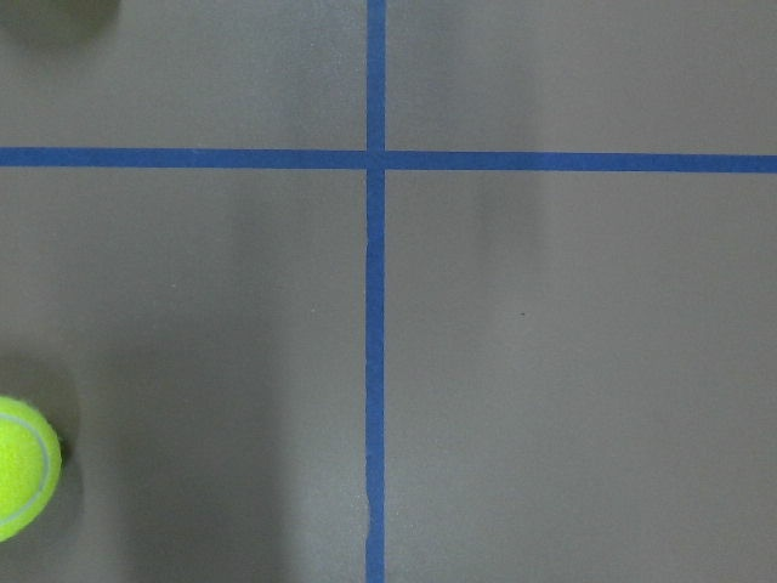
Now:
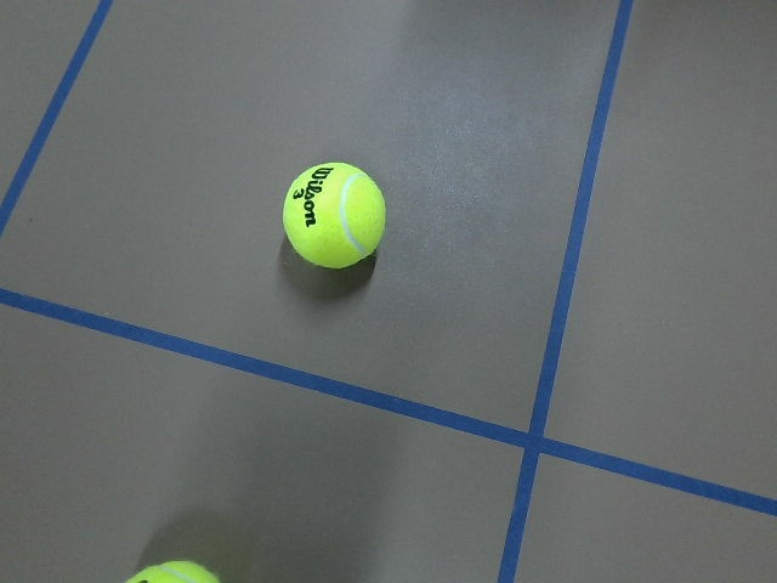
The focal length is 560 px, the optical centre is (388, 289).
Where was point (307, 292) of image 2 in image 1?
[41, 44]
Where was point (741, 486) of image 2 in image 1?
[624, 148]
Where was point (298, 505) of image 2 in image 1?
[113, 304]
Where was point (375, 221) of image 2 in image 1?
out of view
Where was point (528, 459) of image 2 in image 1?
[373, 180]
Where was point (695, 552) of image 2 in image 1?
[581, 234]
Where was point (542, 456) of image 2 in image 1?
[388, 172]
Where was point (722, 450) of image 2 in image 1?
[598, 111]
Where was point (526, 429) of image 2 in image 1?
[363, 147]
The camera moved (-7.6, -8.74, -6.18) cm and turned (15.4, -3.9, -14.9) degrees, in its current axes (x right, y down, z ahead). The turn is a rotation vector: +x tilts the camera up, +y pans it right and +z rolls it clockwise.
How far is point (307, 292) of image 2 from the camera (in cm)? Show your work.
In image 1: (41, 44)
Lens distortion: small
Corrected for the turn = (41, 44) rotated by (-15.4, 3.9, 14.9) degrees = (166, 147)
Parallax in y = 147 - 292 = -145 px
Pixels from centre = 147 - 289 = -142 px
Depth = (focal length * move down - pixels from centre * move ahead) / parallax = (560 * (-8.74) - (-142) * (-6.18)) / (-145) = (-4894.4 - 877.56) / (-145) = -5771.96 / (-145) = 39.8 cm
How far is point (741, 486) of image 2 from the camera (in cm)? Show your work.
In image 1: (624, 148)
Lens distortion: small
Corrected for the turn = (624, 148) rotated by (-15.4, 3.9, 14.9) degrees = (675, 369)
Parallax in y = 369 - 486 = -117 px
Pixels from centre = 369 - 289 = 80 px
Depth = (focal length * move down - pixels from centre * move ahead) / parallax = (560 * (-8.74) - 80 * (-6.18)) / (-117) = (-4894.4 - (-494.4)) / (-117) = -4400 / (-117) = 37.6 cm
